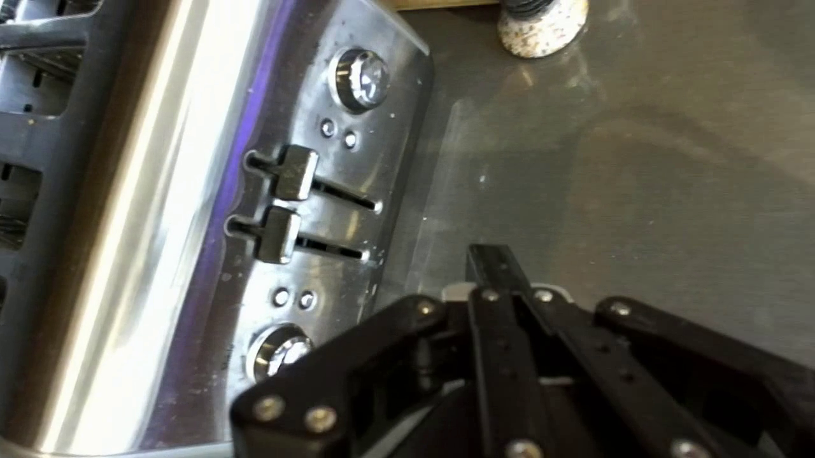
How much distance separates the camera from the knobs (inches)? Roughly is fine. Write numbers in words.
eleven inches
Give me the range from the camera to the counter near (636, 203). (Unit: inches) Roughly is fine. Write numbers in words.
eleven inches
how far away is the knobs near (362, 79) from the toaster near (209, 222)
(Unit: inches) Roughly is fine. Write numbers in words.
five inches
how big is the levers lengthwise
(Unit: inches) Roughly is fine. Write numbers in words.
one inch
